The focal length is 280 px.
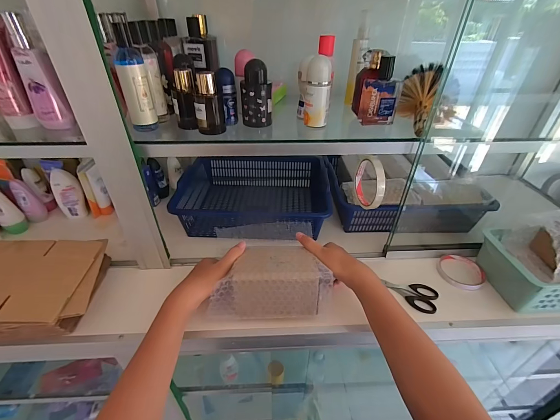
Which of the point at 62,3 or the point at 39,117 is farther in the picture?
the point at 39,117

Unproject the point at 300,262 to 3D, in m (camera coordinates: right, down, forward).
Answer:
(0.034, 0.085, 0.447)

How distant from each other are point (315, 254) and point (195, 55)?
0.444 metres

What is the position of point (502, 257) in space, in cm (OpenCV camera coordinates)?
(38.1, 8.1, 47.3)

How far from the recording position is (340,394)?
126.5 cm

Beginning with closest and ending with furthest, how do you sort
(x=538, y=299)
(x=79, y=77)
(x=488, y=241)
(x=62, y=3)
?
(x=62, y=3), (x=79, y=77), (x=538, y=299), (x=488, y=241)

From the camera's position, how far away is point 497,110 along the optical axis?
1.871 m

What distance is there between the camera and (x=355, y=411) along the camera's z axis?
47.89 inches

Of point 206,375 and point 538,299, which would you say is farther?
point 206,375

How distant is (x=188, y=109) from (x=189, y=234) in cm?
27.6

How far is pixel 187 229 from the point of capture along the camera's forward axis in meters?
0.615

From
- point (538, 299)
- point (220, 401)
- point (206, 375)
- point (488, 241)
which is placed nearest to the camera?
point (538, 299)

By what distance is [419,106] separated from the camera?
515 millimetres

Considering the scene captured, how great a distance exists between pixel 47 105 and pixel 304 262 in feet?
1.610

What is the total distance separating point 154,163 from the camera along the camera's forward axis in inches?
27.69

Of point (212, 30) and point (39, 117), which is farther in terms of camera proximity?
point (212, 30)

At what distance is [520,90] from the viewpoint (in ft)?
5.235

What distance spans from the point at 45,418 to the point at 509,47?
311.6 cm

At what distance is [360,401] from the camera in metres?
1.237

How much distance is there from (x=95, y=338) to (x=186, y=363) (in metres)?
0.974

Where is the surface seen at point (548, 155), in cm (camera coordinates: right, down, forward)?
(159.7, -32.6, 164.4)

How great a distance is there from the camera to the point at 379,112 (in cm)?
47.9

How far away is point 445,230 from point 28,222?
977 mm
